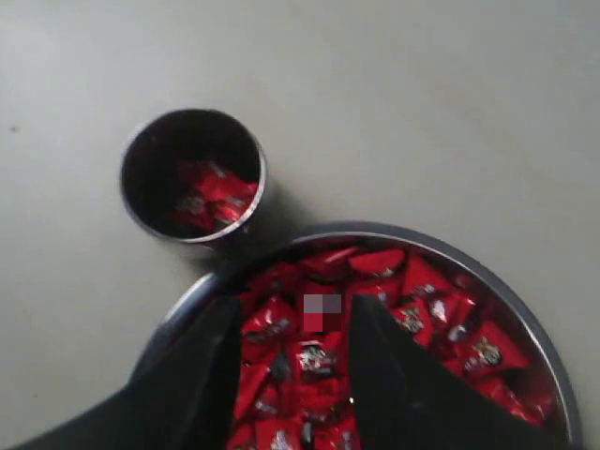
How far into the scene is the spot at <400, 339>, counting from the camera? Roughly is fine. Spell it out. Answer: nine centimetres
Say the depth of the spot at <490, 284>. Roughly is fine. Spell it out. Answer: twenty-five centimetres
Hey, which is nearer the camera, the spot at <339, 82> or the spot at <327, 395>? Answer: the spot at <327, 395>
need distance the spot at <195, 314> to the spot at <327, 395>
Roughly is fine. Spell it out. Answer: eight centimetres
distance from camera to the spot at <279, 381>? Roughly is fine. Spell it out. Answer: twenty-five centimetres
